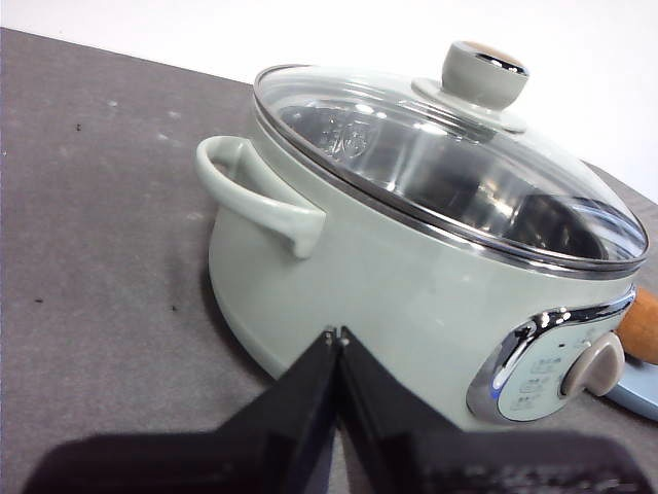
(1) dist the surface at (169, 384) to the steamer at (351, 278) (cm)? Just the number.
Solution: 12
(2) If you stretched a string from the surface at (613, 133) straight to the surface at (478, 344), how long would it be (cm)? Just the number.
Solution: 109
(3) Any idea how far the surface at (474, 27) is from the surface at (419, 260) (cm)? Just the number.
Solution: 78
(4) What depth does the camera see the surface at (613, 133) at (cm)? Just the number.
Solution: 108
